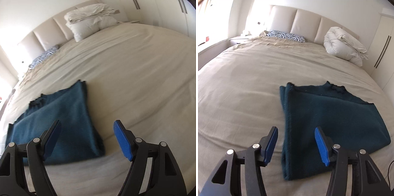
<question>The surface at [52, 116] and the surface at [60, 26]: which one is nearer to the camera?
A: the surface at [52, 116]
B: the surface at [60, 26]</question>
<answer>A</answer>
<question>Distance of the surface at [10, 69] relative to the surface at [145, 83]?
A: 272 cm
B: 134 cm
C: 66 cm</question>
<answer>A</answer>
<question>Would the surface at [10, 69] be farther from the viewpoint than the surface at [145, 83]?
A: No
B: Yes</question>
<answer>B</answer>
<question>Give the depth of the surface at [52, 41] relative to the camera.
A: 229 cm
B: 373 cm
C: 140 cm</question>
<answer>C</answer>
